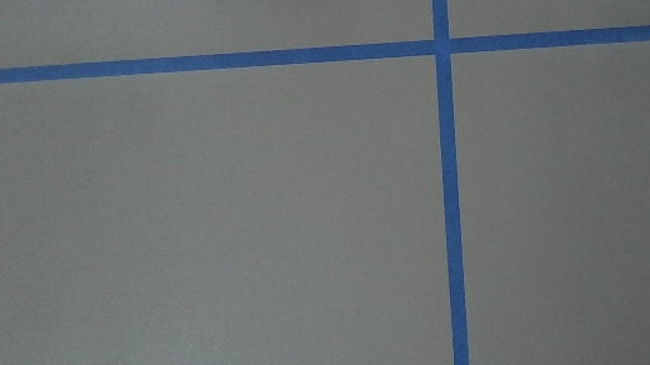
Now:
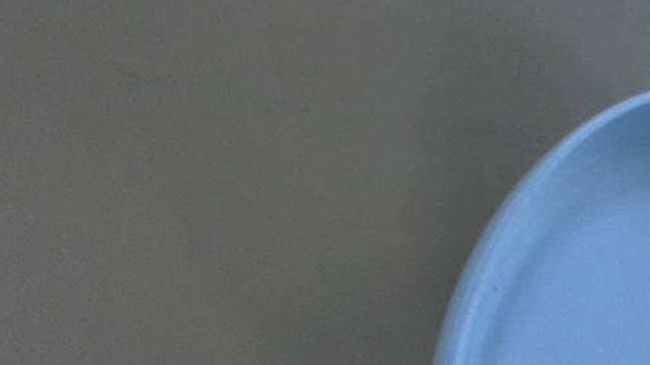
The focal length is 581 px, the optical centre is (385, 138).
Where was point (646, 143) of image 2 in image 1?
out of view
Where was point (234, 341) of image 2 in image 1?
out of view
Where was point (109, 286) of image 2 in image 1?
out of view
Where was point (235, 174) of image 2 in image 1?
out of view
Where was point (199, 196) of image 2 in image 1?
out of view
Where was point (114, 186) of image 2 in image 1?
out of view
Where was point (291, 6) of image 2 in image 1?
out of view
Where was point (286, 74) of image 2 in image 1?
out of view
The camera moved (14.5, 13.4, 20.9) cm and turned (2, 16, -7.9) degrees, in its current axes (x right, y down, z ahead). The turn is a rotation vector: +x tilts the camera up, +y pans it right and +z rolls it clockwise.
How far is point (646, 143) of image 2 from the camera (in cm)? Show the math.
Match in image 1: out of view, so can't triangulate
Depth by eye ≈ 20.4 cm
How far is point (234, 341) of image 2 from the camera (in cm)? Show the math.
Match in image 1: out of view, so can't triangulate
Depth by eye ≈ 20.0 cm
